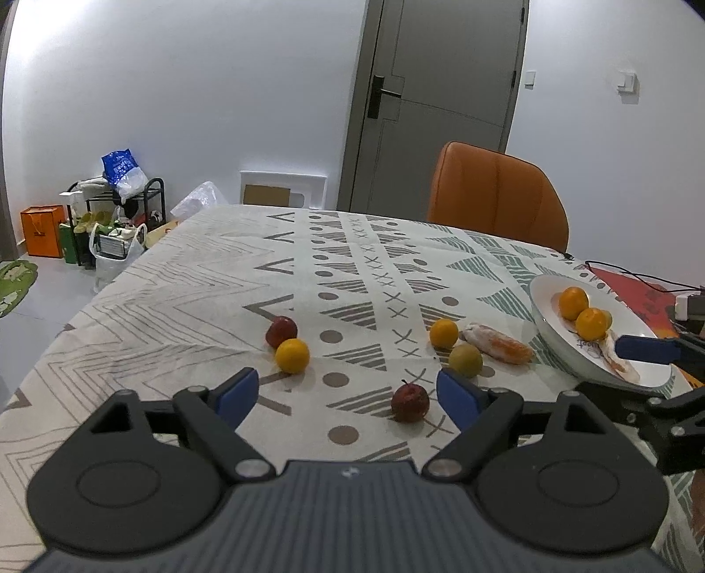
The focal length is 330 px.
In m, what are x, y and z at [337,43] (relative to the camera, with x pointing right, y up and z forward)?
(-0.061, 1.231, 1.263)

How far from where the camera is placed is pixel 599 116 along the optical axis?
2.784 ft

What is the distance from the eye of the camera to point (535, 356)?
0.270 m

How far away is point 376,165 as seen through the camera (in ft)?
5.295

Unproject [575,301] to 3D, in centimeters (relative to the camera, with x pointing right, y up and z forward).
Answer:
(26.3, -0.9, 31.5)

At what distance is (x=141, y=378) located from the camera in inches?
7.30

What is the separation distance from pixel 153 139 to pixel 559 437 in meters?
1.969

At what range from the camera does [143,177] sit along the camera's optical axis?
4.746ft

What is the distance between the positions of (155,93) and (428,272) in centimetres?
179.2

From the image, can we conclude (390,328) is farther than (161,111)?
No

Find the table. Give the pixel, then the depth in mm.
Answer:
(176,273), 303 mm

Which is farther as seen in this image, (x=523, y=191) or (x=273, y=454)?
(x=523, y=191)

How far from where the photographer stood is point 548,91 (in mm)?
1136

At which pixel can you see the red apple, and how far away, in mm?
(410, 402), 193 mm

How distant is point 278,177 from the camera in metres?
1.583

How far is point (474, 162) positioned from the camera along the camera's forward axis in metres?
0.754

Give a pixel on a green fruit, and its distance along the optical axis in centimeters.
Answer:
[466,360], 23.5 centimeters

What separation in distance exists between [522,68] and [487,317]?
180.6 centimetres

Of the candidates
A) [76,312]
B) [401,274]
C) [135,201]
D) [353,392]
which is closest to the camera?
[353,392]

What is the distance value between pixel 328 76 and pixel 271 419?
164.4cm
